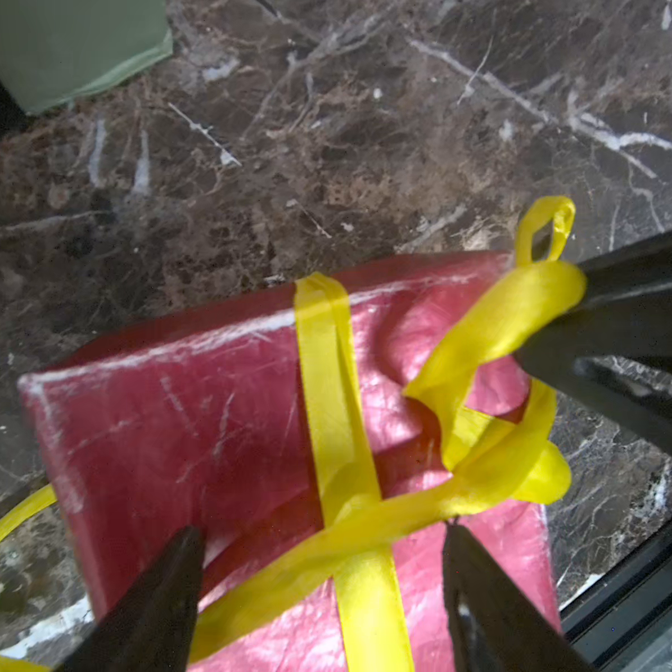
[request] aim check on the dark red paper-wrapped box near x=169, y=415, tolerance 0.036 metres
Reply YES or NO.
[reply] NO
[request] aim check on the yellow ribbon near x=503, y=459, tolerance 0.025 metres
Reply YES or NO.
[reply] NO
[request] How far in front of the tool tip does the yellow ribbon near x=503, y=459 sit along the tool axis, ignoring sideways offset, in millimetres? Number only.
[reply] 10
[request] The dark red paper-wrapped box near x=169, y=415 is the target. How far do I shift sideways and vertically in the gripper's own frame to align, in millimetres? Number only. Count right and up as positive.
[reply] [-36, 32]
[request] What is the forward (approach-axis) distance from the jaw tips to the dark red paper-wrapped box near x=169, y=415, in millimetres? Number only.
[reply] 10
